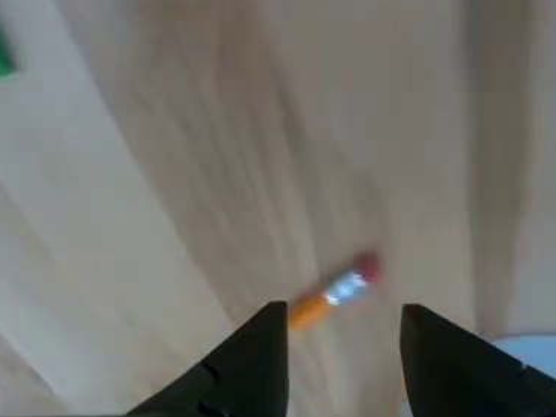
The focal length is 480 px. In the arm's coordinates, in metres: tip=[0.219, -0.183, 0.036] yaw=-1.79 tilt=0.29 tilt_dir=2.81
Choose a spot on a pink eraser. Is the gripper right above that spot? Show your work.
Pink eraser: pixel (367, 267)
Where the gripper would land: (347, 219)
Offset right in the picture: about 0.007 m
Offset up in the picture: about -0.019 m
Picture right, in the arm's axes = (cos(yaw), sin(yaw)) = (cos(-1.79), sin(-1.79)) = (-0.217, -0.976)
Picture up, in the arm's axes = (-sin(yaw), cos(yaw)) = (0.976, -0.217)
Move = offset right * picture right + offset up * picture up = 0.007 * (-0.217, -0.976) + (-0.019) * (0.976, -0.217) = (-0.020, -0.003) m
New position = tip + move = (0.219, -0.183) + (-0.020, -0.003) = (0.199, -0.186) m
Length of the move = sqrt((-0.020)^2 + (-0.003)^2) = 0.02022 m
Lined up (within 0.02 m)? 0.02022 >= 0.02, so no
